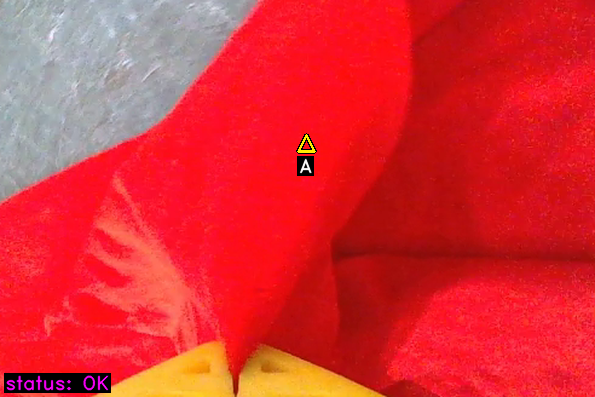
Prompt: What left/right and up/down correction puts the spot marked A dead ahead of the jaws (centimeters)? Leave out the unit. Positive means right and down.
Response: [2.1, -2.1]

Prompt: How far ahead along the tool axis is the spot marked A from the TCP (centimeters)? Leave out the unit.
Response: 6.9

